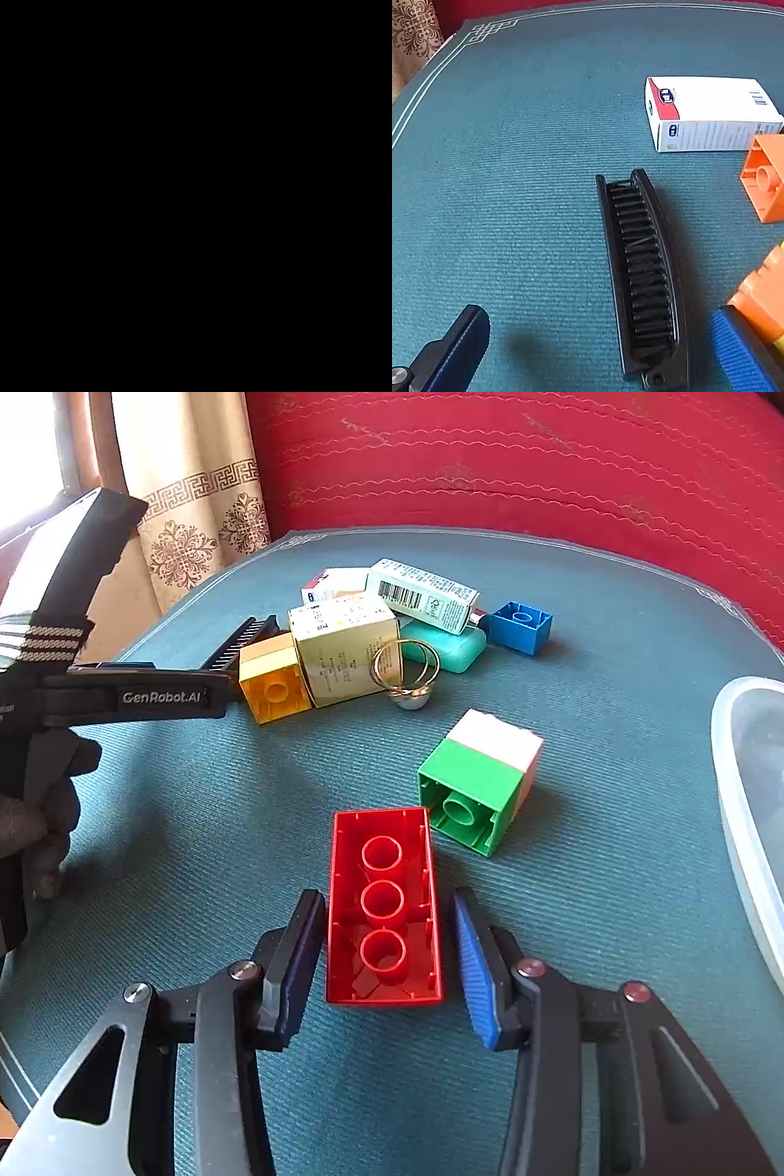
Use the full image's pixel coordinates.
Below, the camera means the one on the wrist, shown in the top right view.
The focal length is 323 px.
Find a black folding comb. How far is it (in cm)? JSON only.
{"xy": [645, 281], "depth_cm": 11.6}
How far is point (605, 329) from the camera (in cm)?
12.0
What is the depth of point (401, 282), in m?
0.142
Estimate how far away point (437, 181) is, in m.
0.184
